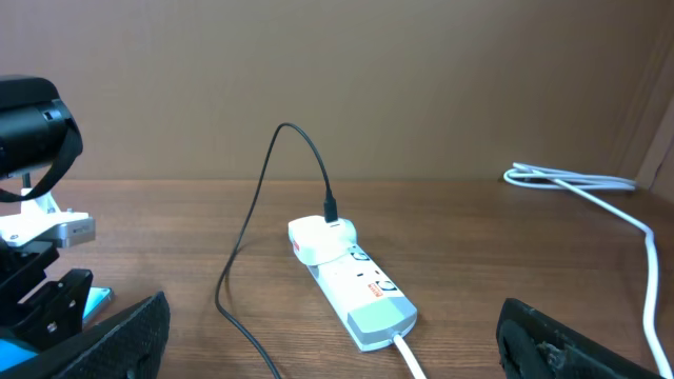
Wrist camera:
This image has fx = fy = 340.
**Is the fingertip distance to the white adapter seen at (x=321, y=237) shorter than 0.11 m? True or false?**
false

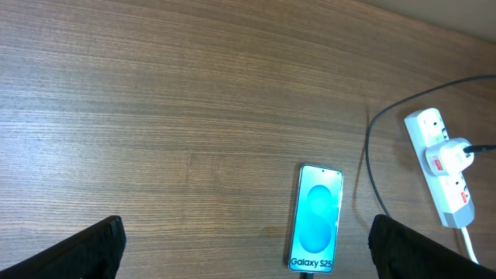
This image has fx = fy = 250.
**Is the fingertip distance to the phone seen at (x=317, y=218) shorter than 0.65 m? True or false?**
true

